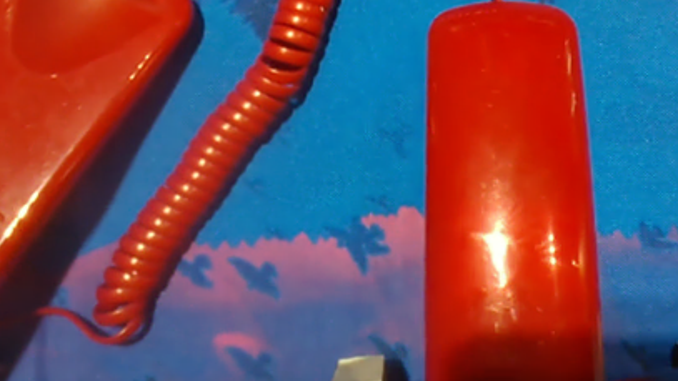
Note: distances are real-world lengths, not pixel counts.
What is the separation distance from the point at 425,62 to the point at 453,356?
0.096 metres

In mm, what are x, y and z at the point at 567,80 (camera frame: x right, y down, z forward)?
(64, -31, 209)

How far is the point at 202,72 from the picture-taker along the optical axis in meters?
0.246

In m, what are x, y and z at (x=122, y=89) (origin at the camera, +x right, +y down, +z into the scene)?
(-0.063, -0.029, 0.224)

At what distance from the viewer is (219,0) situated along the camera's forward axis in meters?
0.247

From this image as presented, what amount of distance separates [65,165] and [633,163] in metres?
0.171

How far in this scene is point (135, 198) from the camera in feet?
0.807

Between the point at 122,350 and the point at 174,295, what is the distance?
0.023 m

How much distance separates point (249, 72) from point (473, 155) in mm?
77

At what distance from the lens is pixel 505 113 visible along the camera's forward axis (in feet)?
0.674

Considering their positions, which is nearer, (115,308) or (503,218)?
(503,218)

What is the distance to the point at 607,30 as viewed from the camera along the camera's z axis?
0.238 metres

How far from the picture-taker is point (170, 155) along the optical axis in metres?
0.246

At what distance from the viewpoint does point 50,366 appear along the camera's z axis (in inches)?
9.72

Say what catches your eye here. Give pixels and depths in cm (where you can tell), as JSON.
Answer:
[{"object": "handset", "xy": [503, 202], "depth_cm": 20.1}, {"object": "coiled cord", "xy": [249, 102]}]

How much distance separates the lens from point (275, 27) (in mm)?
236

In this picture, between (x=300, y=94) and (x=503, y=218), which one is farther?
(x=300, y=94)
